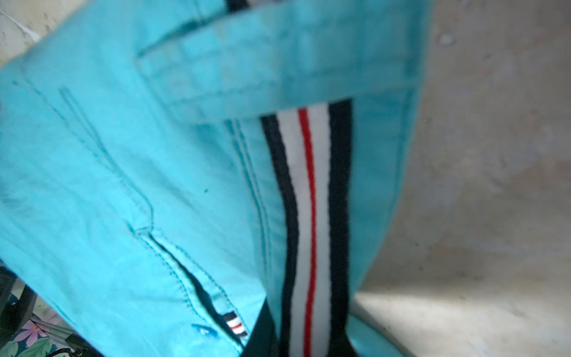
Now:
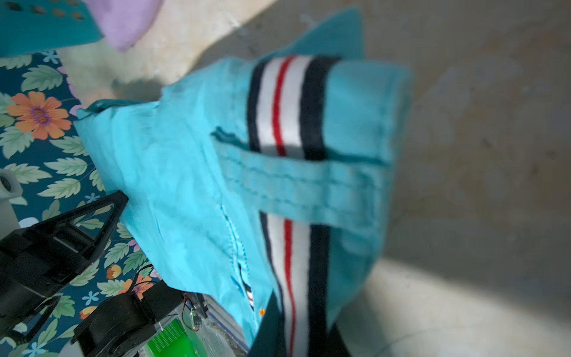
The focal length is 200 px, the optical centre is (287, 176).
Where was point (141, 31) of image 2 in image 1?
out of view
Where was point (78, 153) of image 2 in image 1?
out of view
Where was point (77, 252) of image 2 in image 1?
out of view
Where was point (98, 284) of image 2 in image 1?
out of view
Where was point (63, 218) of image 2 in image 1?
out of view
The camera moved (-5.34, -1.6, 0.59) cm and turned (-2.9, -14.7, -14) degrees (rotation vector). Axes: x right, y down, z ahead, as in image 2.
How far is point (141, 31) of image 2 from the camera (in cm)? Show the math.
In image 1: out of view, so can't triangulate
Estimated depth ≈ 16.1 cm
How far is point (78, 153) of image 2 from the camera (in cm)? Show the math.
In image 1: out of view, so can't triangulate
Estimated depth ≈ 52.4 cm
